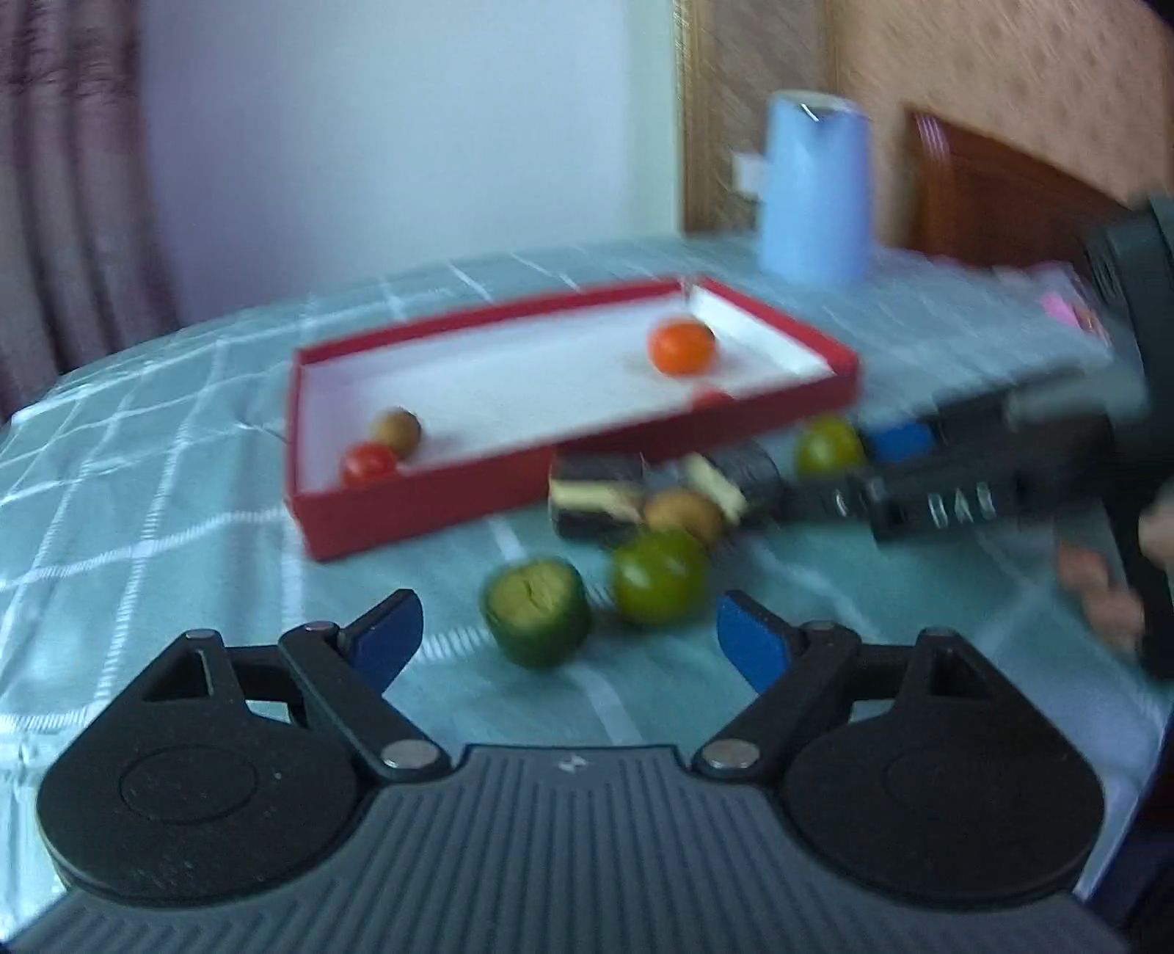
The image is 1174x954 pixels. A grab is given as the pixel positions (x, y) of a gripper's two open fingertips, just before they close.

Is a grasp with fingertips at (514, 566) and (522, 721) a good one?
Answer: Yes

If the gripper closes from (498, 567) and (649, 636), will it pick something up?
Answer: No

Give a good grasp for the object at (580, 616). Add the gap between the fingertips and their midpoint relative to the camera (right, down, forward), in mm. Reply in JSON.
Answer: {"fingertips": [[479, 704], [579, 569]], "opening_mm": 65, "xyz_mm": [-12, 54, 171]}

